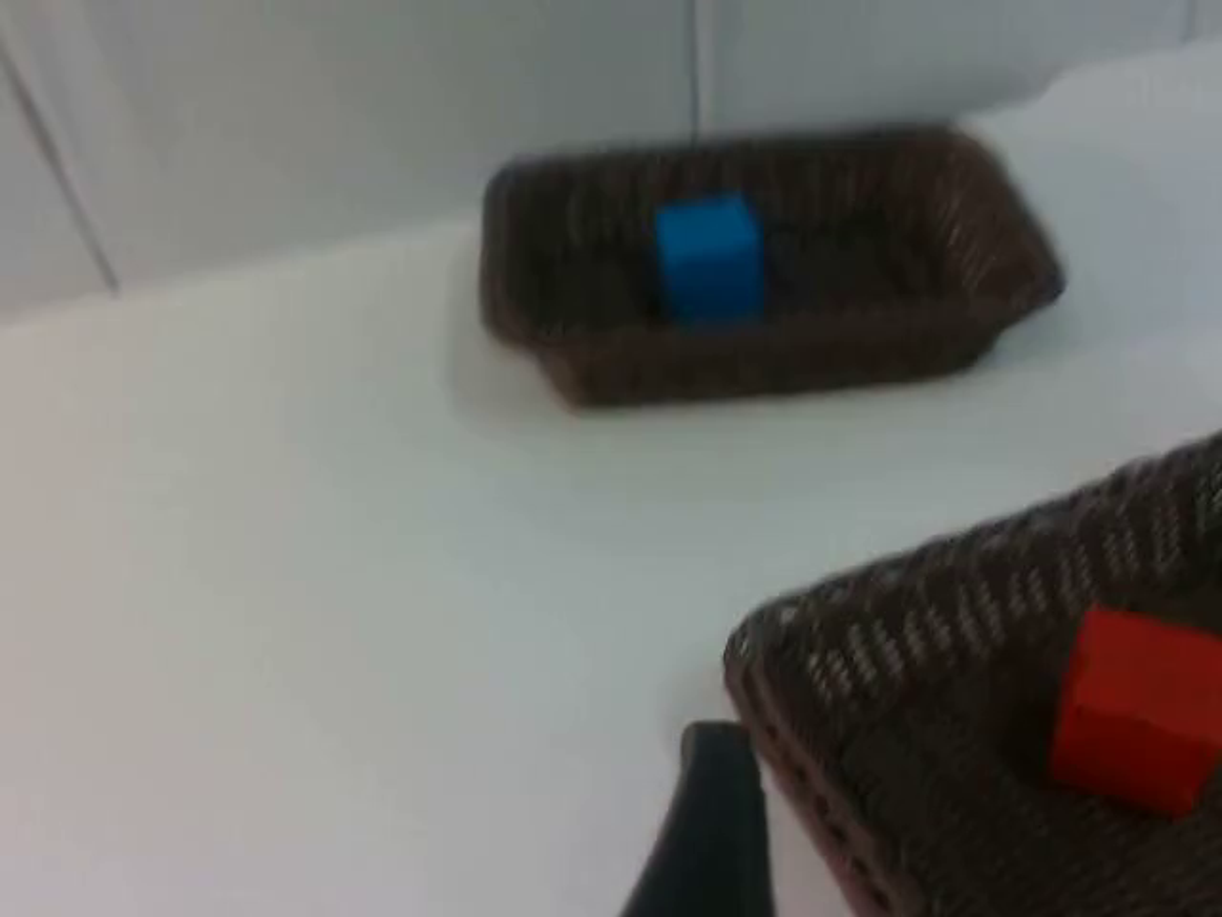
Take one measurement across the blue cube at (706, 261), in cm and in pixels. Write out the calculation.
Actual span ≈ 5.3 cm
Opposite edges: (661, 267), (760, 255)
Span in pixels = sqrt((760 - 661)^2 + (267 - 255)^2) = 100 px
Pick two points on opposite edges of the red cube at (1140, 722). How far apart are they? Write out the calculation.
Actual span ≈ 6.5 cm
Opposite edges: (1120, 798), (1167, 625)
Span in pixels = sqrt((1167 - 1120)^2 + (798 - 625)^2) = 179 px
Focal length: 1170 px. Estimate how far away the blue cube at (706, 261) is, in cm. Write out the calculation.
Distance = focal length * actual span / span in pixels = 1170 * 5.3 / 100 = 62.0 cm
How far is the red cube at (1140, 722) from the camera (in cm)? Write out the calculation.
Distance = focal length * actual span / span in pixels = 1170 * 6.5 / 179 = 42.5 cm
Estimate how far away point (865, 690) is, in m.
0.470
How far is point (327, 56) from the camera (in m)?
0.695
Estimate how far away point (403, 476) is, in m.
0.605
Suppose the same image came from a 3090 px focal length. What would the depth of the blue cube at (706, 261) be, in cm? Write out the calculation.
Distance = focal length * actual span / span in pixels = 3090 * 5.3 / 100 = 163.8 cm
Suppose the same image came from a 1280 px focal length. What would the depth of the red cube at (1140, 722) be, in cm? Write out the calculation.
Distance = focal length * actual span / span in pixels = 1280 * 6.5 / 179 = 46.5 cm
